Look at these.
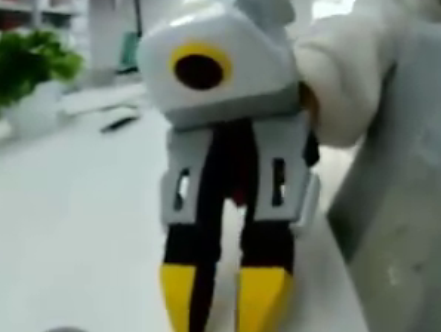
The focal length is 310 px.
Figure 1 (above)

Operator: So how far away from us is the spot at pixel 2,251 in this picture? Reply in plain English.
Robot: The range from the camera to the spot at pixel 2,251 is 22.5cm.
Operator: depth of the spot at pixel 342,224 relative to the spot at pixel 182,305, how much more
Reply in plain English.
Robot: Relative to the camera, the spot at pixel 342,224 is deeper than the spot at pixel 182,305 by 12.1cm.
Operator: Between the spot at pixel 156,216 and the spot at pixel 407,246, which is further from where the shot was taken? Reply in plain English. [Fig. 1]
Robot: Depth comparison of the spot at pixel 407,246 and the spot at pixel 156,216: the farther is the spot at pixel 156,216.
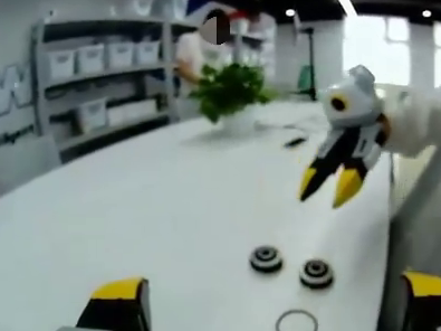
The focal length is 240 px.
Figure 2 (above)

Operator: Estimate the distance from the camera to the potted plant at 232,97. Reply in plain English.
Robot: The camera sees the potted plant at 232,97 at a depth of 89.8cm.
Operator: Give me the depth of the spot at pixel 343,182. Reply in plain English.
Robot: The estimated depth of the spot at pixel 343,182 from the camera is 24.5cm.
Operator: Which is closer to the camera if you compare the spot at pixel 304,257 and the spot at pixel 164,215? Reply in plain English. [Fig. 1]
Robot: Out of the spot at pixel 304,257 and the spot at pixel 164,215, closest to the camera is the spot at pixel 164,215.
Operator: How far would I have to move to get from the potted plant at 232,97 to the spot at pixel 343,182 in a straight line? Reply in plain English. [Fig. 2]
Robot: The spot at pixel 343,182 lies at a distance from the potted plant at 232,97 of about 71.9cm.
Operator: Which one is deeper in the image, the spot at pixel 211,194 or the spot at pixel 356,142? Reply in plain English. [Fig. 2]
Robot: Between the spot at pixel 356,142 and the spot at pixel 211,194, the one lying at greater depth is the spot at pixel 211,194.
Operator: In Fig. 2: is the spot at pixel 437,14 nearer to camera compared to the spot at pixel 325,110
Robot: No.
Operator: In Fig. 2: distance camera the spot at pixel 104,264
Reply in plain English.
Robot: Relative to the camera, the spot at pixel 104,264 sits at a depth of 33.3cm.
